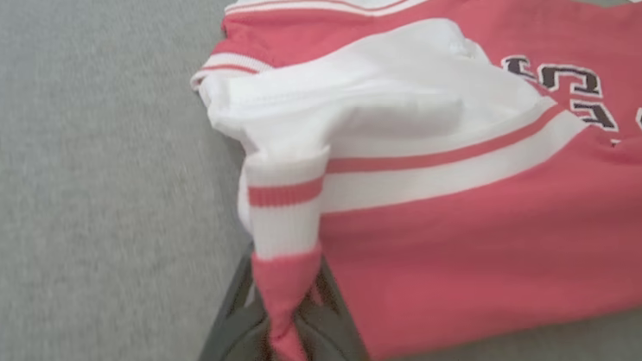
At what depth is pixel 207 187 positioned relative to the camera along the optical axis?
0.161m

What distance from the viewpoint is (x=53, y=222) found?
140mm

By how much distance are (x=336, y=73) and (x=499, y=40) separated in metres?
0.132

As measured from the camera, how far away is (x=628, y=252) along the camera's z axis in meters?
0.152

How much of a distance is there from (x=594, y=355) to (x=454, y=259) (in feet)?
0.220

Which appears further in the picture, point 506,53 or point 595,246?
point 506,53

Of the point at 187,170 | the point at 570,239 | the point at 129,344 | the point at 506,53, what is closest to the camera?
the point at 129,344

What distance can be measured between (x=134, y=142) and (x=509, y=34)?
219 millimetres

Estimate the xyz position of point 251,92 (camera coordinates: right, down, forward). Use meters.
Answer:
(-0.027, -0.034, 0.168)

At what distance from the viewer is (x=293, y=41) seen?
234mm

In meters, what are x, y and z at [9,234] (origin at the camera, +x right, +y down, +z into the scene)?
(-0.108, 0.018, 0.135)

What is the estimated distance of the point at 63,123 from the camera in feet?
0.566

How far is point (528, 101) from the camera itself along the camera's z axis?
6.68 inches

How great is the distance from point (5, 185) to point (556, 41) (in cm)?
29.4

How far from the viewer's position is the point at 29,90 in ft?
0.607

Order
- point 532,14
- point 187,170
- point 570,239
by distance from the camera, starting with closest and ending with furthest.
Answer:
point 570,239
point 187,170
point 532,14

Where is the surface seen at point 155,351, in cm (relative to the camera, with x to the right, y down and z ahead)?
(-5.0, 5.2, 11.9)

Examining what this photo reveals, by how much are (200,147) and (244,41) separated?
75 millimetres

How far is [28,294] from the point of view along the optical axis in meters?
0.123

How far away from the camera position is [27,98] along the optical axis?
181 millimetres

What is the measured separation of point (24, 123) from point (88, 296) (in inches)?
3.64

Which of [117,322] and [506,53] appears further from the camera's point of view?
[506,53]

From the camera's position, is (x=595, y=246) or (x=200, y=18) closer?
(x=595, y=246)
